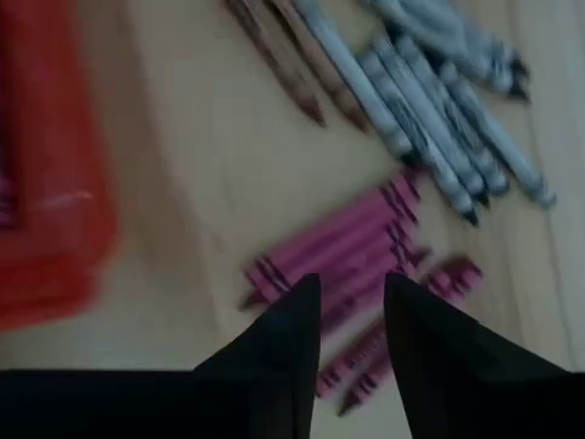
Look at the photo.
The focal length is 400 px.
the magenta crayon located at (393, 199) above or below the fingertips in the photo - above
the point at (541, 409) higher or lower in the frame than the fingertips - lower
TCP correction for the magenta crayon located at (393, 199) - 2.2 cm right, then 0.4 cm up
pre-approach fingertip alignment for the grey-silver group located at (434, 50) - 4.0 cm right, then 6.5 cm up
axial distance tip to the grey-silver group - 9.0 cm
